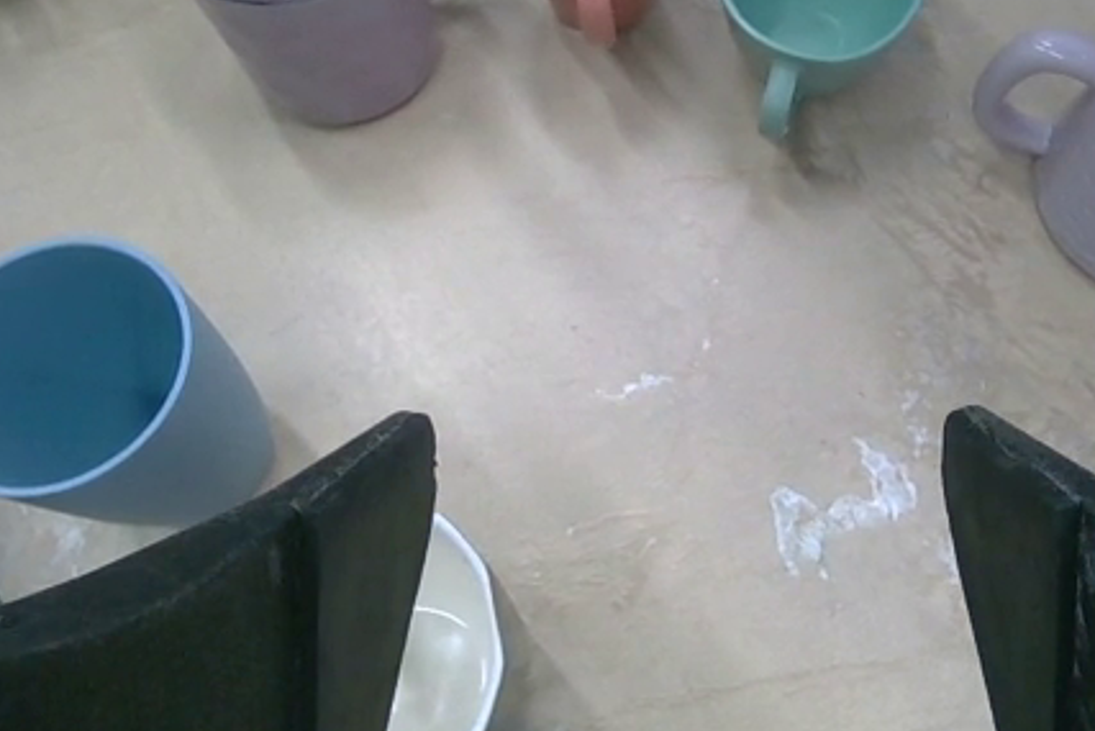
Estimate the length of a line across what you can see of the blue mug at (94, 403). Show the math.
True size ≈ 7.8 cm
Endpoints: (69, 512), (131, 250)
Size in the image = √((131 − 69)² + (512 − 250)²) = 269 px
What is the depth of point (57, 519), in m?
0.37
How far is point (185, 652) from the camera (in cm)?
7.7
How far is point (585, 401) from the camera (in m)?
0.40
